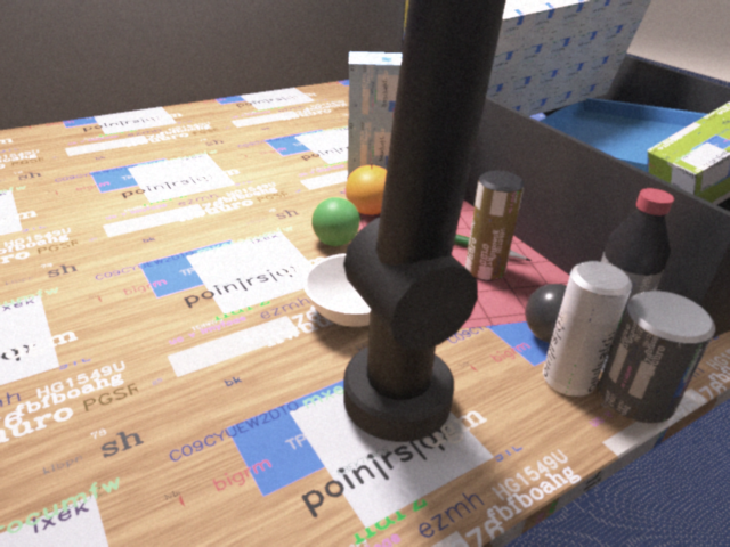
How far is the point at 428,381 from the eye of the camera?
0.535 m

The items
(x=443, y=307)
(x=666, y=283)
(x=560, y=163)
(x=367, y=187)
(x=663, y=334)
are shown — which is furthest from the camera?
(x=367, y=187)

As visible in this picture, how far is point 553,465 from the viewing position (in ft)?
1.704

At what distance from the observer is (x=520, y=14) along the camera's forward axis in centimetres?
80.4

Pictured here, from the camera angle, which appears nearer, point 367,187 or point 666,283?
point 666,283

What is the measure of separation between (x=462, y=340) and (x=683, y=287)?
0.788 ft

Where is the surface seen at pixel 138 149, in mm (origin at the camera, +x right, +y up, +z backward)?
(-409, 224, -1054)

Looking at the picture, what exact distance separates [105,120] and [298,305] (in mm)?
732

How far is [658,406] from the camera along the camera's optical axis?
545 millimetres

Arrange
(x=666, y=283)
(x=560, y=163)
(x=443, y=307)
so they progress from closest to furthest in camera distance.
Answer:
(x=443, y=307), (x=666, y=283), (x=560, y=163)

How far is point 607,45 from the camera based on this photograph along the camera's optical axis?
0.943 metres

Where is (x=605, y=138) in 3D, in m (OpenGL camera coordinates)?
(0.384, 0.216, -0.933)

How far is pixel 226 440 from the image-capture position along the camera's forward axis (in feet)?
1.736

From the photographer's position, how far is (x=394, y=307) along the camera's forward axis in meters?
0.440

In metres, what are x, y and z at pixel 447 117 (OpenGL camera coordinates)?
(0.055, 0.103, -0.386)

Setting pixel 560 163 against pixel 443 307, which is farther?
pixel 560 163

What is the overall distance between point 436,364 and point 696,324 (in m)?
0.234

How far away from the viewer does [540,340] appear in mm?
660

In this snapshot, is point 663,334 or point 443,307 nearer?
point 443,307

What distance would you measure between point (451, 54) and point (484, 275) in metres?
0.414

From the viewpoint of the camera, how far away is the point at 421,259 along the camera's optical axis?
1.461ft

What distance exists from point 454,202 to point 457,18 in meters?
0.126

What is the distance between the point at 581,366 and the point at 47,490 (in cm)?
48.5
